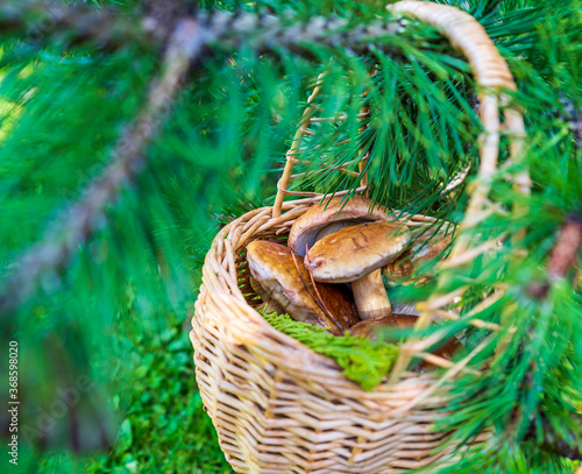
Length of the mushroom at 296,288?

13.2 centimeters.

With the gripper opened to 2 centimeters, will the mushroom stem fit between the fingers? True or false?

False.

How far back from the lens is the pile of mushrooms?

55.8 centimeters.

